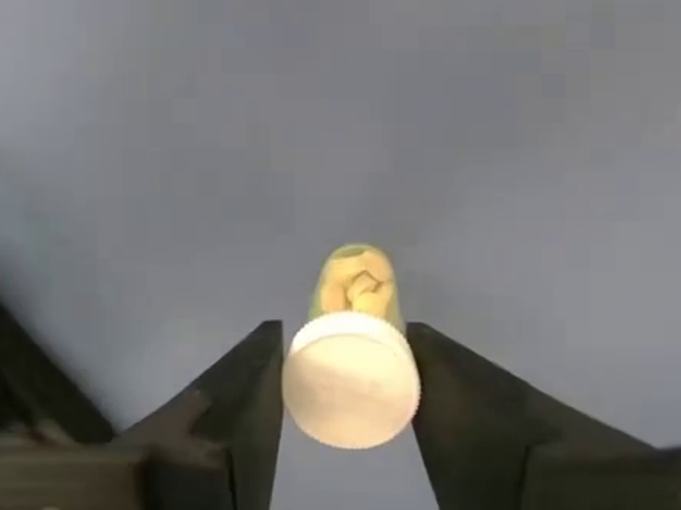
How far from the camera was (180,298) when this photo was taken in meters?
0.17

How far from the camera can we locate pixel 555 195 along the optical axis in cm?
15.6

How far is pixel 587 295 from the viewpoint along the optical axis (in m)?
0.17

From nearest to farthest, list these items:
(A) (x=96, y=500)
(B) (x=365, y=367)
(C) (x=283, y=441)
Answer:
(A) (x=96, y=500)
(B) (x=365, y=367)
(C) (x=283, y=441)

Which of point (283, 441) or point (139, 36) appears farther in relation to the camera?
point (283, 441)

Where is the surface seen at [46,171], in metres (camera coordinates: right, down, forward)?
(-0.099, -0.028, 0.159)

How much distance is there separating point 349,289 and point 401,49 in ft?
0.23

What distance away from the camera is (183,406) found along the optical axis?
0.216ft

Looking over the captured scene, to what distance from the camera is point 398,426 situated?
0.09m

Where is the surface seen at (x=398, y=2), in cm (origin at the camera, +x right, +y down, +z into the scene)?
(1.6, -7.0, 14.0)

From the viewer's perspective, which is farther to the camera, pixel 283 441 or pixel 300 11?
pixel 283 441

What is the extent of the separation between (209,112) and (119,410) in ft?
0.40

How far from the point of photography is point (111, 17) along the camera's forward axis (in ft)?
0.47

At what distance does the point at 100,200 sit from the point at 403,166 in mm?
101

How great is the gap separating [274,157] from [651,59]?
109 mm

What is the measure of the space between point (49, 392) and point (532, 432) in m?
0.17

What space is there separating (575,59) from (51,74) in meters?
0.16

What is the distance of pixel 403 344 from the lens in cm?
9.2

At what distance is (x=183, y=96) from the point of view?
150 millimetres

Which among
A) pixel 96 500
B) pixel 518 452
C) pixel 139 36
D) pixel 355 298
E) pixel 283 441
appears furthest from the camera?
pixel 283 441

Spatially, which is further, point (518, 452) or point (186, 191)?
point (186, 191)

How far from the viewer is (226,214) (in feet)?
0.53

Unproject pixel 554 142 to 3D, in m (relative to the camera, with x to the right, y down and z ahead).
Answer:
(0.062, -0.033, 0.151)
